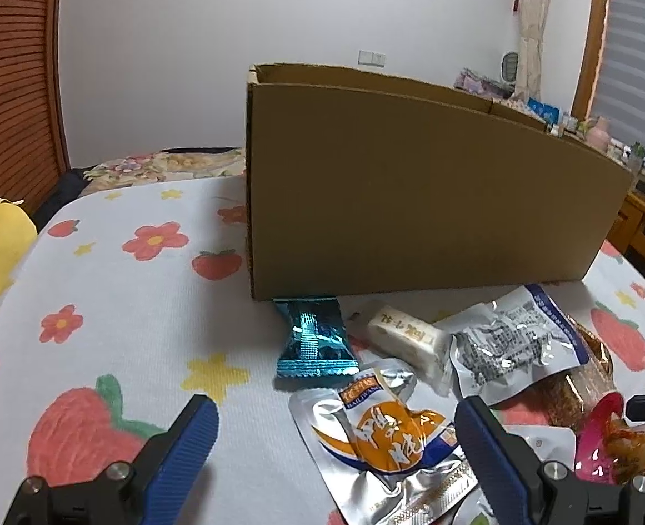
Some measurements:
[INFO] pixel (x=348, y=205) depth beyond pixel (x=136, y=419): 4cm.
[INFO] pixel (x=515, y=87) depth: 178cm.
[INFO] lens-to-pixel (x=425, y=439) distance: 12cm.
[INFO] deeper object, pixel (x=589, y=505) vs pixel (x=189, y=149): Pixel (x=189, y=149).
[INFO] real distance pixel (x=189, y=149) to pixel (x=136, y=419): 134cm.
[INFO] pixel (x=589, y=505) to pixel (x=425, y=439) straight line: 8cm.
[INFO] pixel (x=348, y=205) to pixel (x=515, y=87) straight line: 234cm.
